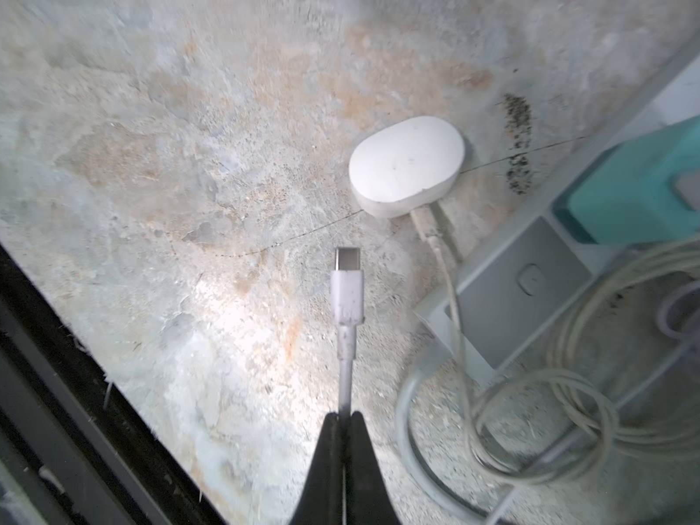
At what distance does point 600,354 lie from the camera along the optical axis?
0.18 m

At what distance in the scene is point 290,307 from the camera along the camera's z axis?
177 mm

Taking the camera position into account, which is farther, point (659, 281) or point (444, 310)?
point (659, 281)

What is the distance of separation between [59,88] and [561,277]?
302mm

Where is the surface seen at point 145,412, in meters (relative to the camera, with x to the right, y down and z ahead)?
(-0.124, 0.085, 0.175)

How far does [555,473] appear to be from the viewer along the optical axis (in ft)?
0.60

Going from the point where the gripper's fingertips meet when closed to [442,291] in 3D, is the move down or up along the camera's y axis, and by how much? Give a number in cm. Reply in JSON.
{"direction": "up", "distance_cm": 3.5}

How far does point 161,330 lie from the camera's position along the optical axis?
0.574ft

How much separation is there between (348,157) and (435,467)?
0.18m

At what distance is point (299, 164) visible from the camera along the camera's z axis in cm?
17.6

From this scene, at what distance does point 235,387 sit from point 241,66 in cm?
18.2

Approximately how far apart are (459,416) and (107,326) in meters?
0.22

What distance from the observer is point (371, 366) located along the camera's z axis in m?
0.18

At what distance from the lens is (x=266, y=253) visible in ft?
0.58

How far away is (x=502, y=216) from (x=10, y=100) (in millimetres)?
307

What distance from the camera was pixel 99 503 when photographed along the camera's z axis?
175 mm

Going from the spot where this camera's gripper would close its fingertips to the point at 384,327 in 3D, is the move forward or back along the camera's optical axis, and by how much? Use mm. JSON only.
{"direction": "forward", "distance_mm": 84}

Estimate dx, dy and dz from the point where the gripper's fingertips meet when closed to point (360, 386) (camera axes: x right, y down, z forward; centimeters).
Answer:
(1.0, 2.0, 8.4)

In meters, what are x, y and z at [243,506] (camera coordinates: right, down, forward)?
(-0.066, 0.139, 0.178)

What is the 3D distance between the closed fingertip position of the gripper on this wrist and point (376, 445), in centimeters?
10.2

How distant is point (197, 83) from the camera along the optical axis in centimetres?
17.4

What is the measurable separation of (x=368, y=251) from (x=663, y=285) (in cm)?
18.0

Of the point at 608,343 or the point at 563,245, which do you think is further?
the point at 608,343

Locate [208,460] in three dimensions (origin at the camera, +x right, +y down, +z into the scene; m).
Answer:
(-0.087, 0.113, 0.177)

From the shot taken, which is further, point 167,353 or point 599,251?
point 167,353
